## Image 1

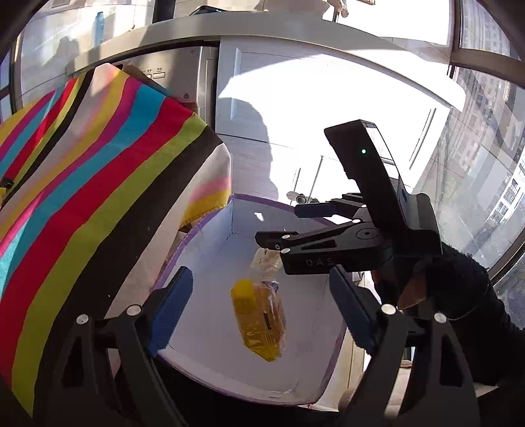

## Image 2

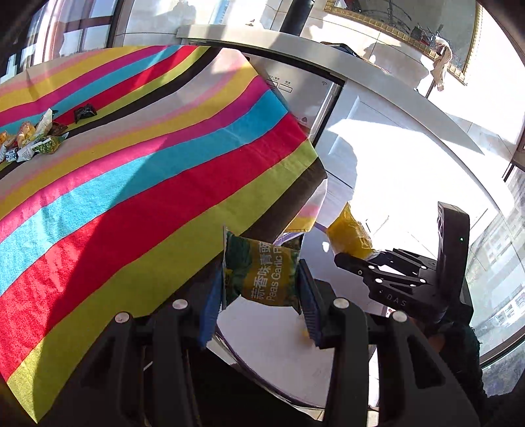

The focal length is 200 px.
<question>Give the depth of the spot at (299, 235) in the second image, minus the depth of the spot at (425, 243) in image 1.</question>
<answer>31.5 cm</answer>
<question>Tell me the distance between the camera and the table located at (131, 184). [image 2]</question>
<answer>approx. 19.0 cm</answer>
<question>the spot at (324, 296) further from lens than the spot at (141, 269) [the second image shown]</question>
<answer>nope</answer>
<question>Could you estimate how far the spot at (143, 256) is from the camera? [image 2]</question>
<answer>approx. 14.2 cm</answer>
